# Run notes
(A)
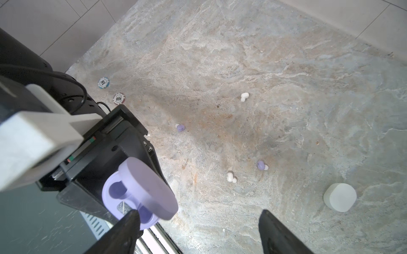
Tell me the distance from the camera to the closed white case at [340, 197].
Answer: 300 millimeters
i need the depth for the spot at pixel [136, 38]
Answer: 517 millimeters
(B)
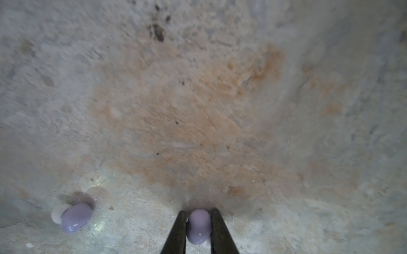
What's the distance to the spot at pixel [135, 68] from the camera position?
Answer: 63 millimeters
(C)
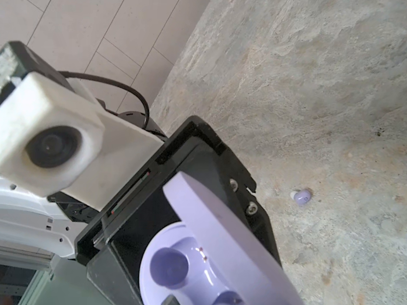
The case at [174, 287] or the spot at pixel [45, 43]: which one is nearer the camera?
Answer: the case at [174, 287]
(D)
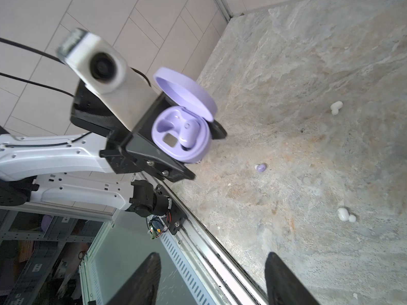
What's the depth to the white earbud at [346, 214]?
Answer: 282 millimeters
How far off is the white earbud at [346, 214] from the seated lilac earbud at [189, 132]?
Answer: 318 millimeters
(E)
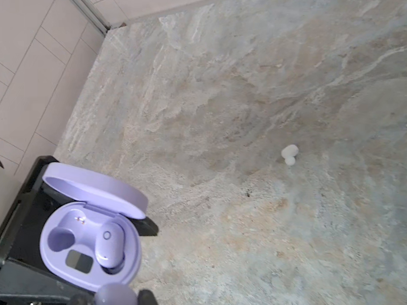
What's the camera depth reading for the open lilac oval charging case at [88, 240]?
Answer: 154 millimeters
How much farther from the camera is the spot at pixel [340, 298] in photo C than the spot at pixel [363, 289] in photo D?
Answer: 114 millimeters
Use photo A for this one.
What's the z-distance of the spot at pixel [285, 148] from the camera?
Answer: 360 millimeters
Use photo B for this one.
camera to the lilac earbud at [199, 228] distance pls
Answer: 85 millimeters
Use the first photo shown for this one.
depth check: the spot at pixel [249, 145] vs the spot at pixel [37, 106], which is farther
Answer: the spot at pixel [249, 145]
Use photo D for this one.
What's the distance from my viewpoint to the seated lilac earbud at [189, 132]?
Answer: 137 millimeters
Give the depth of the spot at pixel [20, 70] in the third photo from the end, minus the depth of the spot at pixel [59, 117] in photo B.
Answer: 21 millimeters
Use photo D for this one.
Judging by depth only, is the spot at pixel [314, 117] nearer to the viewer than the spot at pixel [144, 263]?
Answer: no
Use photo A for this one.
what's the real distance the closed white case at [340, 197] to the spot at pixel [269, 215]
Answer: 346 millimeters
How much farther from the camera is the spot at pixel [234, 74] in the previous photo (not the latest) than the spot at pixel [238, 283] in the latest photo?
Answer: 206 millimeters
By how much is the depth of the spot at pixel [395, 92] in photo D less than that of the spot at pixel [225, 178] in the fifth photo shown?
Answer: 180 millimeters
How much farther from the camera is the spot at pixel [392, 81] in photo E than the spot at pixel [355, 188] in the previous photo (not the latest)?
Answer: 169 millimeters
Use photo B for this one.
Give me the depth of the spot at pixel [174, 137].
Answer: 75 millimeters
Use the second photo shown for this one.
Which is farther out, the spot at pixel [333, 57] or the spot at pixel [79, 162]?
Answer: the spot at pixel [79, 162]
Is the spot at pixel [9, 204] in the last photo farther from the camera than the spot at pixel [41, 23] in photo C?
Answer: no
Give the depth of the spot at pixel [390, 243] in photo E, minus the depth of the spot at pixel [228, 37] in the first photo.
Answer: -67 millimeters
